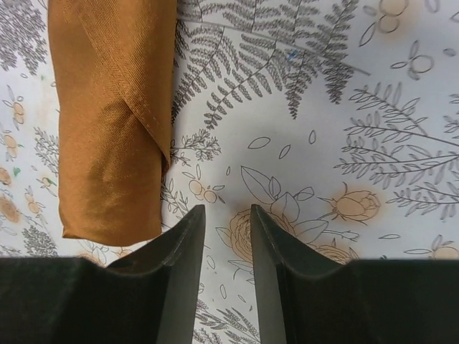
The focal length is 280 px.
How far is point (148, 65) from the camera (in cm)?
12.0
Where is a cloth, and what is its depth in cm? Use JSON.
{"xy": [112, 46], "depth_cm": 11.2}
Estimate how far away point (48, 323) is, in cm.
2.9
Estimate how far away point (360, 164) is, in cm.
12.6
